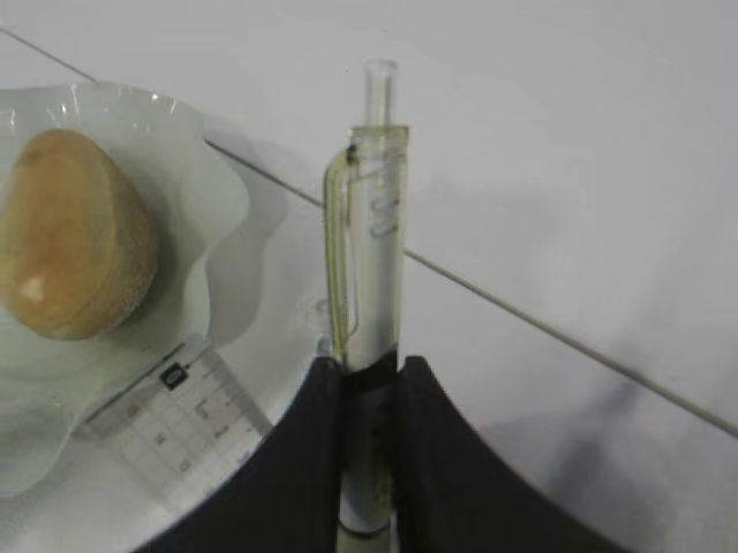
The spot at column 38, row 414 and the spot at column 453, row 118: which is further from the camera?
the spot at column 453, row 118

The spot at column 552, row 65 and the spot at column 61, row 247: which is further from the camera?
the spot at column 552, row 65

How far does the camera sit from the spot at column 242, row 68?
~38.7 cm

